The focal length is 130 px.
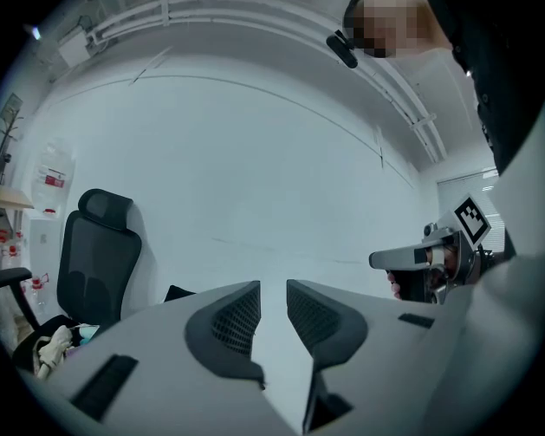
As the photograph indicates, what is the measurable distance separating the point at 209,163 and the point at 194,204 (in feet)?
0.74

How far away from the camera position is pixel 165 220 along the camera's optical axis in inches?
20.88

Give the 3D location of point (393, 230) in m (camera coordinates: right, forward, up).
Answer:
(1.221, 1.033, -0.120)

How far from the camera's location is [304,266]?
2.341 feet

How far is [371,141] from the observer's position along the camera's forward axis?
3.497 ft

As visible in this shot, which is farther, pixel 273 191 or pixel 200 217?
pixel 273 191

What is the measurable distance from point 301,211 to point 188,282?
27.68 inches

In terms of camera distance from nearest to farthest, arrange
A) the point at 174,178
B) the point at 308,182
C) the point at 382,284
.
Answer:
the point at 174,178, the point at 308,182, the point at 382,284

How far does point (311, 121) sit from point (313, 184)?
53.0cm

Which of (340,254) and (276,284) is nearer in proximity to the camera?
(276,284)

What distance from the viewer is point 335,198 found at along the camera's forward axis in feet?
2.71

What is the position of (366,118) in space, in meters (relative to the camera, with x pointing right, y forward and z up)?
(1.104, 1.125, 1.184)

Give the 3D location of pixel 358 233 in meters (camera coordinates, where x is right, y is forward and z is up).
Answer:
(0.636, 0.864, -0.115)

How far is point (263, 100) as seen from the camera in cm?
75.0

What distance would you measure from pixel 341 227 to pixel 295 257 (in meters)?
0.39

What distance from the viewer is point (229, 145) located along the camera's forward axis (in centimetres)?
65.7

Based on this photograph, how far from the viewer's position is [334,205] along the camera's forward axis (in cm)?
81.8

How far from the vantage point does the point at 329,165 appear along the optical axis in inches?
33.19

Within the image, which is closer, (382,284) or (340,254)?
(340,254)

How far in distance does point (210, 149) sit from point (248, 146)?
0.21 meters

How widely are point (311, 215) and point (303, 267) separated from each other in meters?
0.31

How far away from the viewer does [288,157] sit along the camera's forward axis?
2.467 feet

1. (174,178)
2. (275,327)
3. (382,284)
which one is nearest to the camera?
(275,327)
